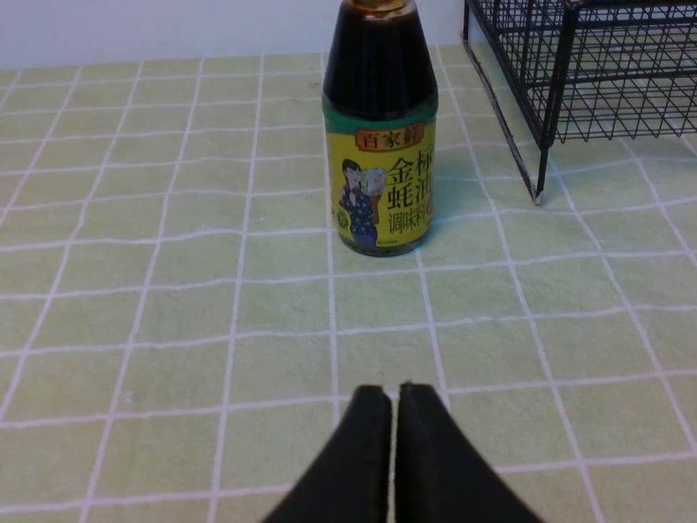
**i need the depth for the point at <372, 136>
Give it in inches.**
12.2 in.

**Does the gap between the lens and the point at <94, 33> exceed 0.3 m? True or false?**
True.

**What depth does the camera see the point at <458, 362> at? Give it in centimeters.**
30.9 cm.

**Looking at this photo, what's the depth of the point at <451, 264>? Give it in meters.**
0.361 m.

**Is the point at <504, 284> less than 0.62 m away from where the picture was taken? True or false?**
True.

